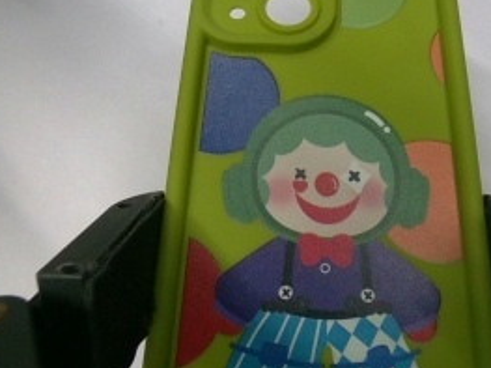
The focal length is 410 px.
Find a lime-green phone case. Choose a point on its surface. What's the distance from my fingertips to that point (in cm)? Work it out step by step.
Where the fingertips would meet: pixel (311, 208), depth ≈ 11.2 cm
Lime-green phone case: pixel (370, 73), depth ≈ 9.4 cm
Forward = object depth - fingertip depth = 9.4 - 11.2 = -1.8 cm
Right of the fingertips ≈ 1.2 cm
Down from the fingertips ≈ -3.2 cm
Straight-line distance = √(forward² + right² + down²) = √((-1.8)² + 1.2² + (-3.2)²) = 3.9 cm
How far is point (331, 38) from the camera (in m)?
0.10
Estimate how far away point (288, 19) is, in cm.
9.8
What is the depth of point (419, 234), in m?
0.08
